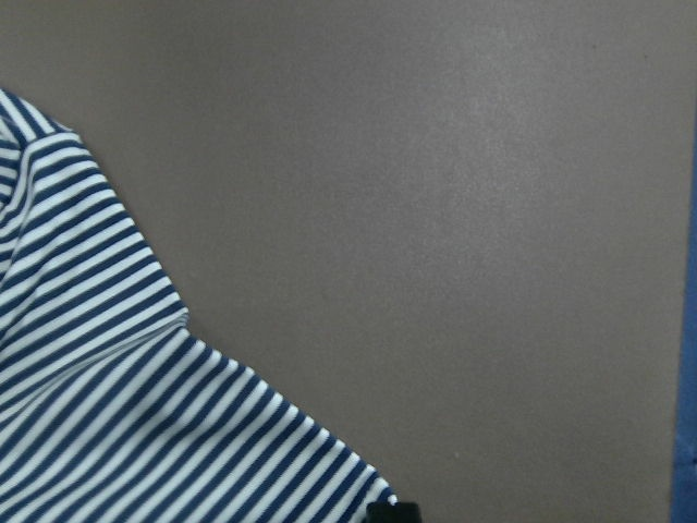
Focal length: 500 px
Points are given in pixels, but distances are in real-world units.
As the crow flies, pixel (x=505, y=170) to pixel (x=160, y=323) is 134mm.
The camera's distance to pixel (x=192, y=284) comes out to 174mm.
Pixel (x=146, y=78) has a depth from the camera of 192mm.
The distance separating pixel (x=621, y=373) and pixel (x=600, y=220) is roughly 55mm.
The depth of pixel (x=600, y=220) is 184mm.
